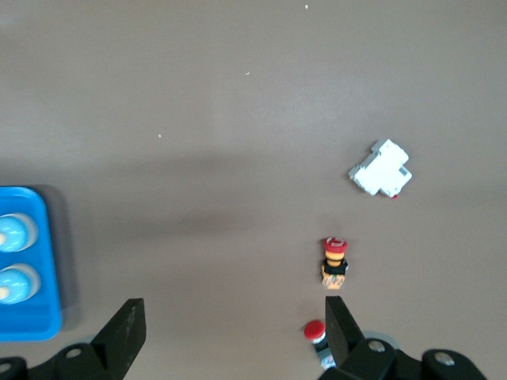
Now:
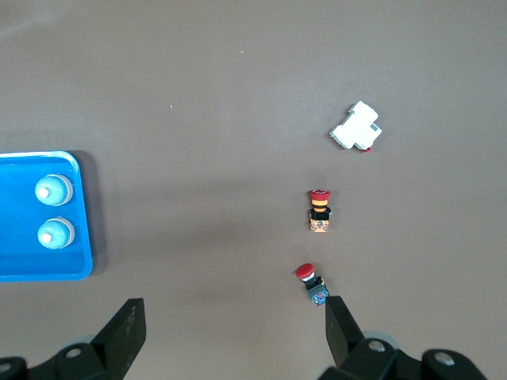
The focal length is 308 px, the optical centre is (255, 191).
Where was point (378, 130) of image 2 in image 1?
[407, 174]
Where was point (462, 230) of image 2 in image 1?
[494, 286]
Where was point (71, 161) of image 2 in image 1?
[35, 199]
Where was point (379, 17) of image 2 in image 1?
[412, 39]
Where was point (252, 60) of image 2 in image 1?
[259, 84]
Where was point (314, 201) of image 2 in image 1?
[328, 253]
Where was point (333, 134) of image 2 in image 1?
[353, 176]
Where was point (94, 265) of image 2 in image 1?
[64, 319]
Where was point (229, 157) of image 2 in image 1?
[228, 198]
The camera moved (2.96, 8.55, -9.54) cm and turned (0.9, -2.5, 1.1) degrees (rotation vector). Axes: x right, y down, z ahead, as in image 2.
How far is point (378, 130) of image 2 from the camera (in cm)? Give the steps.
Match in image 1: (407, 174)
Lens distortion: small
With the camera's turn undone = (407, 174) rotated by (-0.9, 2.5, -1.1) degrees = (424, 175)
Disparity in x = 424 - 378 = 46 px
Pixels from centre = 424 - 255 = 169 px
Depth = (focal length * move right - pixels from centre * move ahead) / disparity = (308 * 2.96 - 169 * (-9.54)) / 46 = (911.68 - (-1612.26)) / 46 = 2523.94 / 46 = 54.9 cm
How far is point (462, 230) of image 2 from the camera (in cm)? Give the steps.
Match in image 1: (494, 286)
Lens distortion: small
With the camera's turn undone = (494, 286) rotated by (-0.9, 2.5, -1.1) degrees = (520, 290)
Disparity in y = 290 - 230 = 60 px
Pixels from centre = 290 - 191 = 99 px
Depth = (focal length * move down - pixels from centre * move ahead) / disparity = (308 * 8.55 - 99 * (-9.54)) / 60 = (2633.4 - (-944.46)) / 60 = 3577.86 / 60 = 59.6 cm
